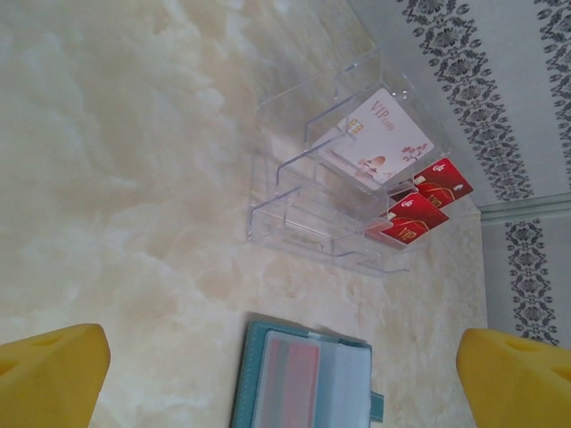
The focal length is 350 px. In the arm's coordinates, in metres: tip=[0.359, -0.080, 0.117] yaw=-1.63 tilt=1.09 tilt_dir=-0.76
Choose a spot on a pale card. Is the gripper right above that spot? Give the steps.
Pale card: at (379, 143)
Spot straight below the gripper: (105, 334)
Offset right in the image ≈ 0.122 m
Offset up in the image ≈ 0.119 m
Image right, in the arm's axes = (cos(yaw), sin(yaw)) = (cos(-1.63), sin(-1.63)) = (-0.059, -0.998)
Image up, in the arm's axes = (-sin(yaw), cos(yaw)) = (0.998, -0.059)
Move = offset right · image right + offset up · image up = 0.122 · (-0.059, -0.998) + 0.119 · (0.998, -0.059) = (0.112, -0.129) m
Target = tip + move = (0.359, -0.080) + (0.112, -0.129) = (0.471, -0.209) m
Distance to move = √(0.112² + (-0.129)²) = 0.171 m
Lined up (within 0.02 m)? 0.171 ≥ 0.02, so no
